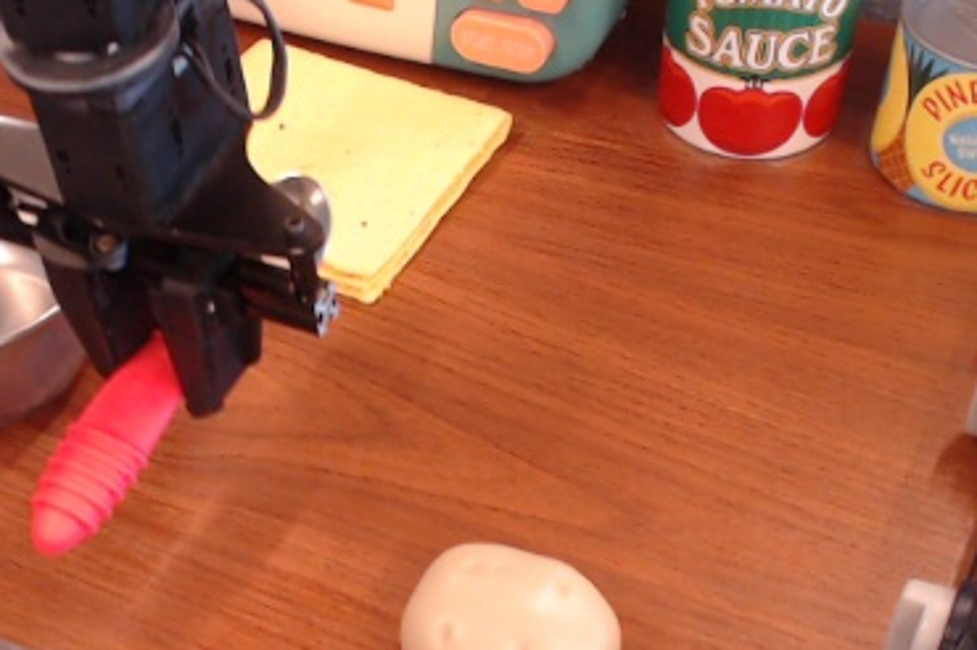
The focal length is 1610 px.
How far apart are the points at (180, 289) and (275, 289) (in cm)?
2.3
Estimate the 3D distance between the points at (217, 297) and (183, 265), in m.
0.011
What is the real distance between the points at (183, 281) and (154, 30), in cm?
6.2
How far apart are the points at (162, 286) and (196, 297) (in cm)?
1.1
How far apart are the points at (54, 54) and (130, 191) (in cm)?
3.7
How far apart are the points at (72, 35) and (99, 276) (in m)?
0.078
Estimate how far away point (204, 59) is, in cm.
37.2
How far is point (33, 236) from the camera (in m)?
0.398
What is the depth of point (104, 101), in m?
0.350
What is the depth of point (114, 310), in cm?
41.5
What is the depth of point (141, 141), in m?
0.359
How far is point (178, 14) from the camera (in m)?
0.358
